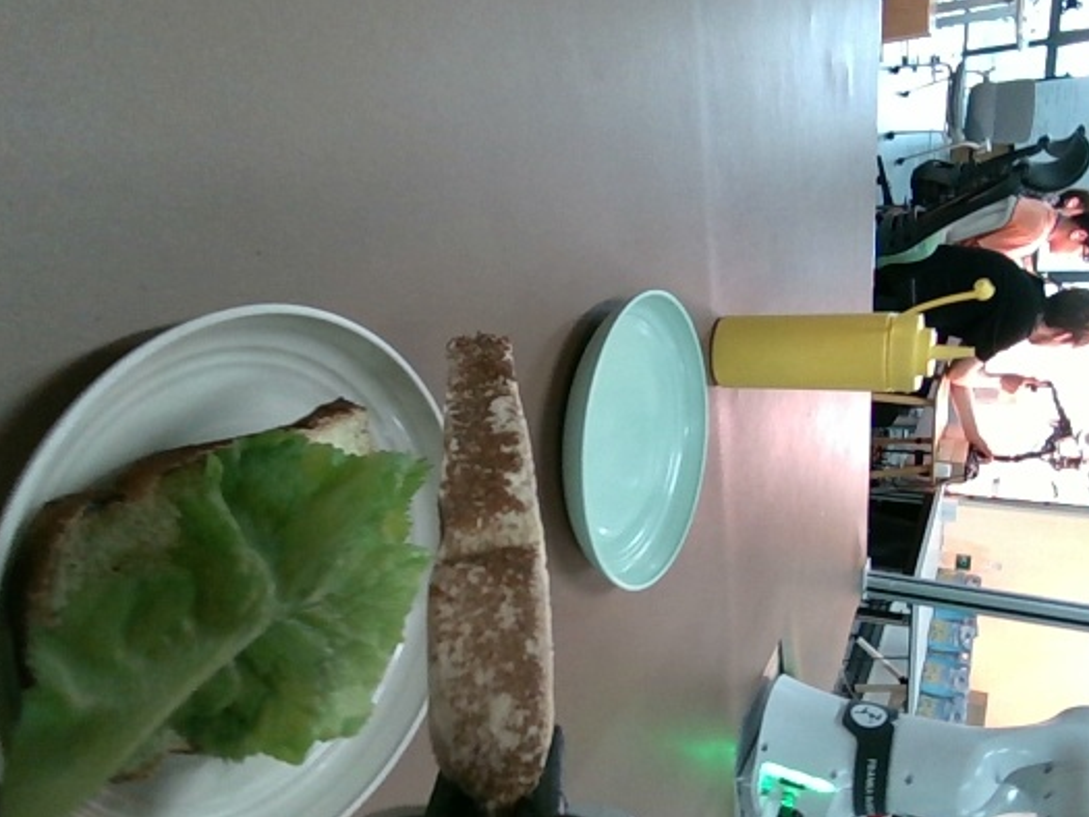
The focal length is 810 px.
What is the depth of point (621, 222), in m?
0.549
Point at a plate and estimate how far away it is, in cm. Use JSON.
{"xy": [637, 413], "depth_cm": 57.9}
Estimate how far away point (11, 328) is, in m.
0.226
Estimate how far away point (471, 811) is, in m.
0.130
